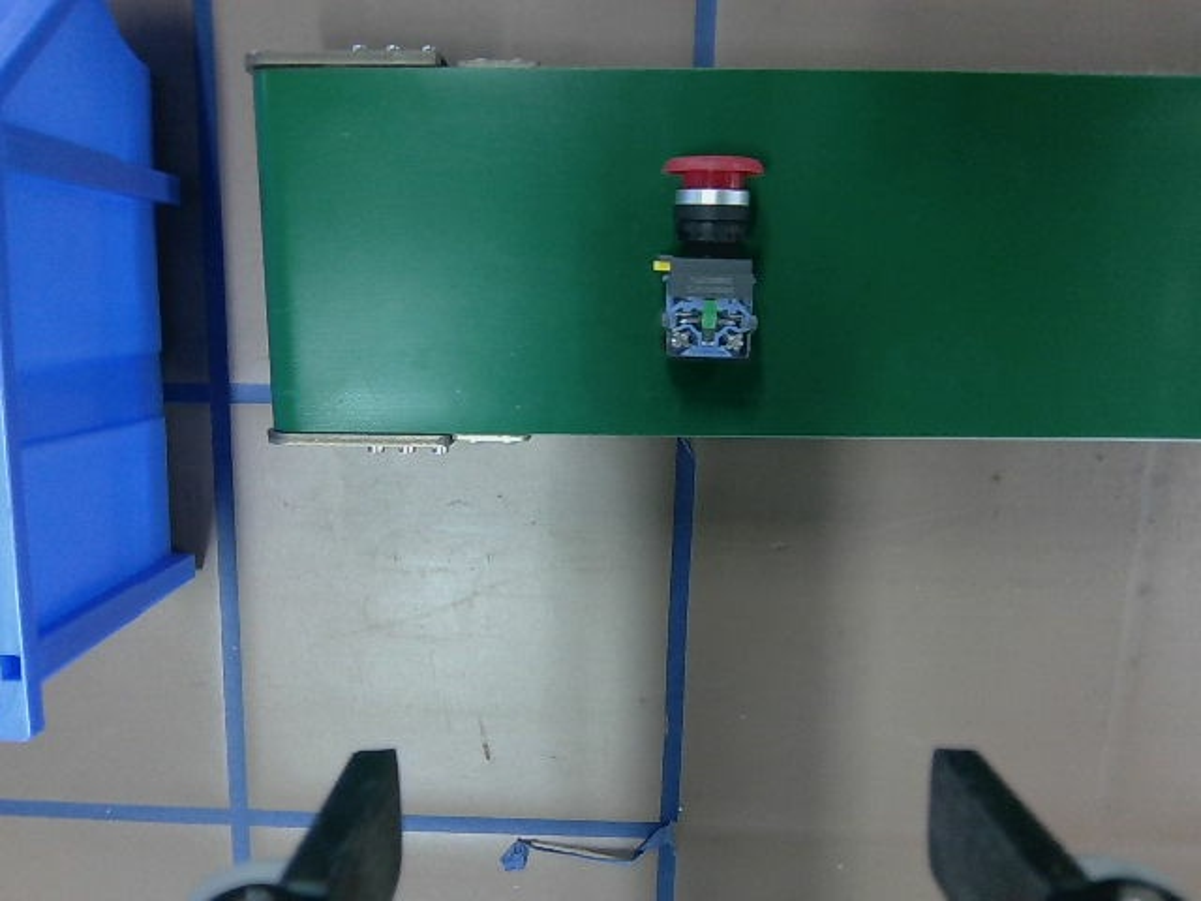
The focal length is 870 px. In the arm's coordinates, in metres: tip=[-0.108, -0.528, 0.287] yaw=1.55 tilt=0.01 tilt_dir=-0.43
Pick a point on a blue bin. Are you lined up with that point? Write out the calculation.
Blue bin: at (89, 562)
Spot straight below the gripper: (636, 494)
Gap right in the image ~ -0.242 m
Gap up in the image ~ -0.011 m
Image right, in the arm's axes = (cos(yaw), sin(yaw)) = (cos(1.55), sin(1.55)) = (0.021, 1.000)
Image up, in the arm's axes = (-sin(yaw), cos(yaw)) = (-1.000, 0.021)
Move = gap right * image right + gap up * image up = -0.242 * (0.021, 1.000) + (-0.011) * (-1.000, 0.021) = (0.006, -0.242) m
Goal = tip + move = (-0.108, -0.528) + (0.006, -0.242) = (-0.102, -0.770) m
Length of the move = sqrt(0.006**2 + (-0.242)**2) = 0.242 m
Lined up (within 0.02 m)? 0.242 >= 0.02, so no
